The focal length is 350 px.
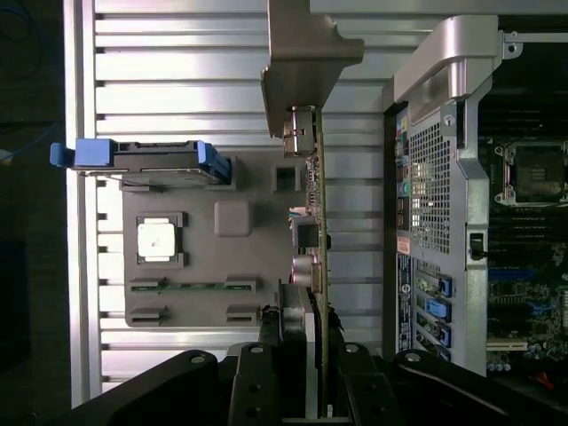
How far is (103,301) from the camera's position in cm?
42.2

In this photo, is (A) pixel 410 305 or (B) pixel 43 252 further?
(B) pixel 43 252

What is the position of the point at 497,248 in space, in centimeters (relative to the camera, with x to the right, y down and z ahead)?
(24.9, 3.7, 40.3)

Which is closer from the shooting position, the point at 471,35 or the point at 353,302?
the point at 471,35

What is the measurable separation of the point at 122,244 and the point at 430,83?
37.4 centimetres

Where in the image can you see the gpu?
[316, 221]

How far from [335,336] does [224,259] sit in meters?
0.308

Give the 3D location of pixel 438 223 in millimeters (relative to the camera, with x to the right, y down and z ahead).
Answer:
(134, 5, 299)

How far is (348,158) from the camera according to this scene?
42.0 centimetres

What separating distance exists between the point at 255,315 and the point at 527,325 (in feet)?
1.048

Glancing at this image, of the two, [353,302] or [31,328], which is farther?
[31,328]

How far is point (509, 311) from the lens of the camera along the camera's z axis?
1.330 feet

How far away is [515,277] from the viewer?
40.4 centimetres

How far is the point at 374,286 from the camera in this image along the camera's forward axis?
423 mm

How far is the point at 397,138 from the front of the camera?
39.3cm

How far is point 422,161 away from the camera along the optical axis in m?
0.335

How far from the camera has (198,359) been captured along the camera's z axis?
99 millimetres

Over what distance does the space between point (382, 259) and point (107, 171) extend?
0.302m
